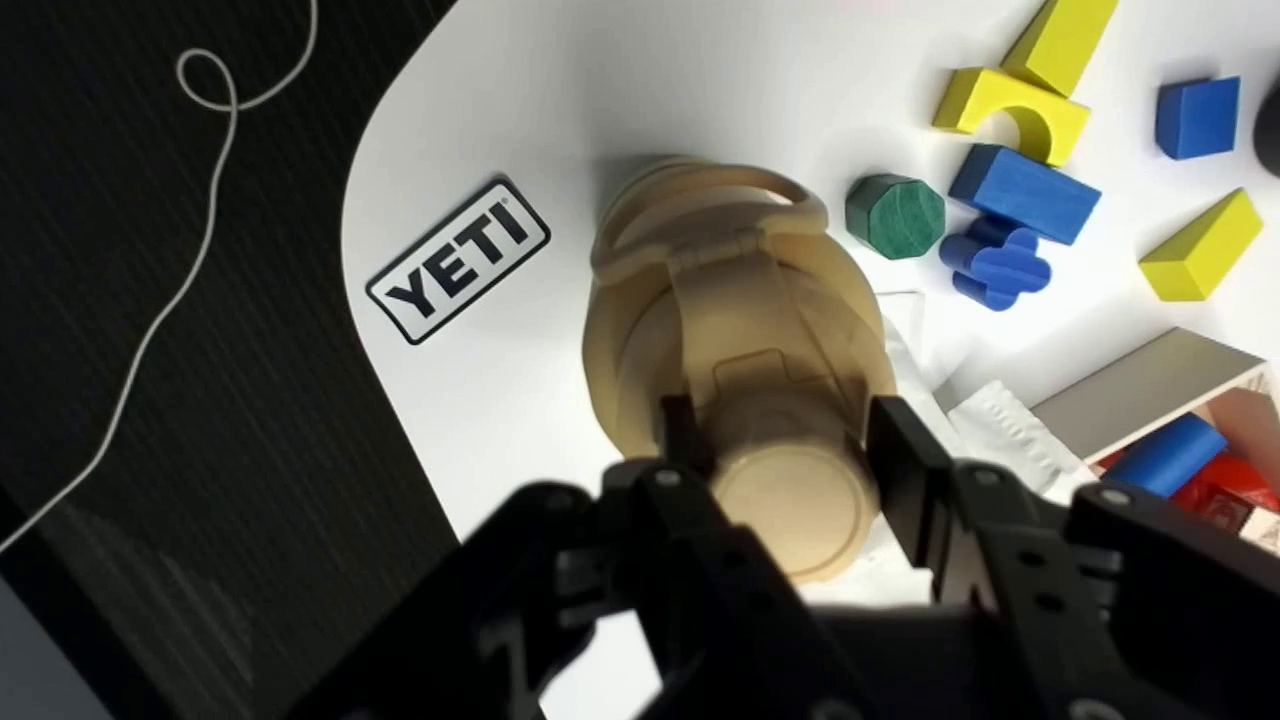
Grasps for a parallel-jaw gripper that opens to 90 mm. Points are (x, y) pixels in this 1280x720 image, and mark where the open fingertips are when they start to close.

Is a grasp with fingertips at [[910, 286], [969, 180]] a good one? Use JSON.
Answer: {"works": false, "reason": "slips"}

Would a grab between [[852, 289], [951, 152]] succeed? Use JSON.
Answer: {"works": true}

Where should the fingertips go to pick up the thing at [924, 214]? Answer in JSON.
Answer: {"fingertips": [[857, 264], [913, 155]]}

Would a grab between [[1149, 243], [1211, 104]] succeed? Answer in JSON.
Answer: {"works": false, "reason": "finger_hits_object"}

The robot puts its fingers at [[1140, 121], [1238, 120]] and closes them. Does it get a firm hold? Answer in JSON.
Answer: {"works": true}

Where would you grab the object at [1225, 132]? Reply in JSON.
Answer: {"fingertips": [[1162, 191], [1234, 46]]}

